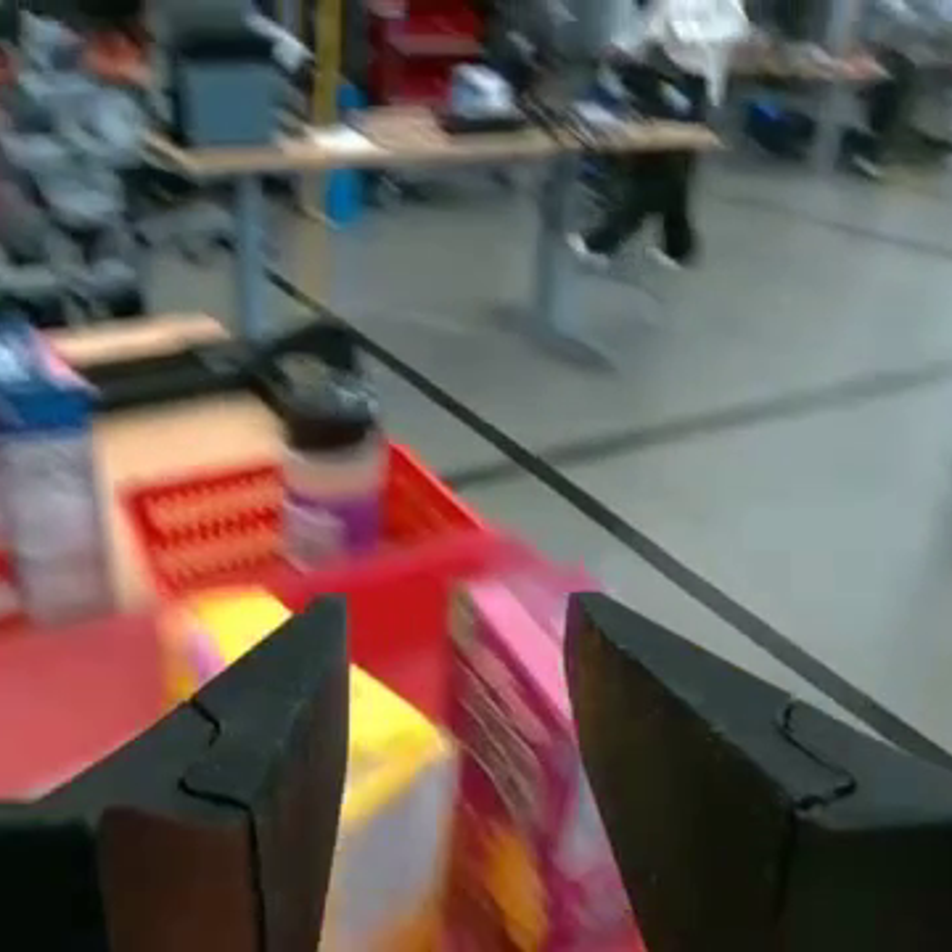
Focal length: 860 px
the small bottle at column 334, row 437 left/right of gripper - Left.
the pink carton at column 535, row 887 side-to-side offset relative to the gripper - Right 31 mm.
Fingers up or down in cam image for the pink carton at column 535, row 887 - Down.
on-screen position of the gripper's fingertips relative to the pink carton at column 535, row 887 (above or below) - Above.
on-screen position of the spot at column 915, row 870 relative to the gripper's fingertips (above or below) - Below.
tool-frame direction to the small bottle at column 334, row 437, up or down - Down.
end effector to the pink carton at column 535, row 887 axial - 72 mm.
